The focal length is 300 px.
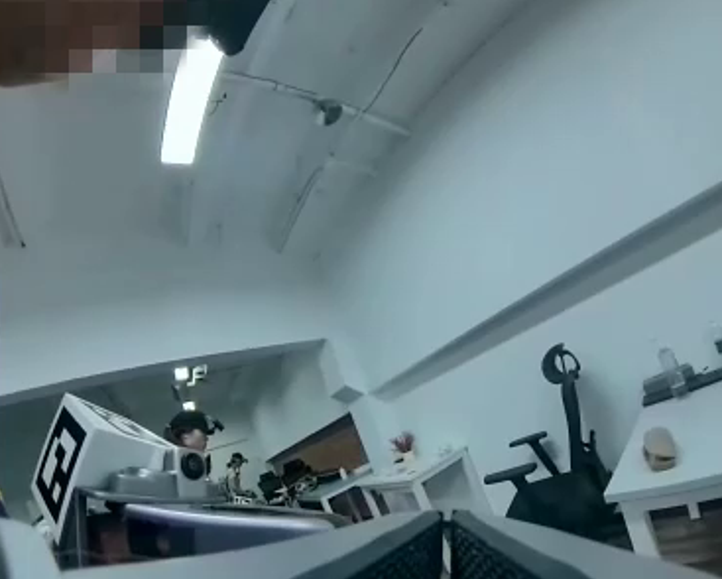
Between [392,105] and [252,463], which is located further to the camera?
[252,463]

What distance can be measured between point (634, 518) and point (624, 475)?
0.368ft

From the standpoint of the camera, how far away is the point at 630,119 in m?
0.983

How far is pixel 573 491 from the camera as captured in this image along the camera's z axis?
814mm

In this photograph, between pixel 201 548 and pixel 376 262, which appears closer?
pixel 201 548

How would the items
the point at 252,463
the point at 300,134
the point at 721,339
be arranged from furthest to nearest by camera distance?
1. the point at 252,463
2. the point at 300,134
3. the point at 721,339

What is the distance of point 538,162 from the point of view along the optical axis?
139.5 cm

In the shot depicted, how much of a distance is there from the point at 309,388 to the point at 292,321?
1.536 metres

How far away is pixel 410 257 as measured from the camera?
2.224 m

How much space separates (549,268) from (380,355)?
160.4 cm

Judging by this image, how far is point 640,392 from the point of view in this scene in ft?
3.109

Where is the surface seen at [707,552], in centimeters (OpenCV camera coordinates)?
(135.1, 100.8, 33.7)

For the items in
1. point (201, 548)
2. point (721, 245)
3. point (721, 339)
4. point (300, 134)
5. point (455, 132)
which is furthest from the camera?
point (300, 134)

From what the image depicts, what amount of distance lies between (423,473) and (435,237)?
5.167 ft

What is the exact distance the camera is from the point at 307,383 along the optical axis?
3.998 metres

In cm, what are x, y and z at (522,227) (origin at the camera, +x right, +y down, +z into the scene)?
(83.3, -37.1, 146.4)

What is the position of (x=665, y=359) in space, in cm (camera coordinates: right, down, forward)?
(106.0, 18.6, 67.4)

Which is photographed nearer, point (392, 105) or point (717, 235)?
point (717, 235)

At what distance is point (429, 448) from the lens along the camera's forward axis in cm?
219.0

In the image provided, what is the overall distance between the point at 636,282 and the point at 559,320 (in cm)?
45.7

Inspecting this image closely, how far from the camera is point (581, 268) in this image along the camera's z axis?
1.283 meters

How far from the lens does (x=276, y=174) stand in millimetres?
2648

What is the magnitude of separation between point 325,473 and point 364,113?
3446 millimetres
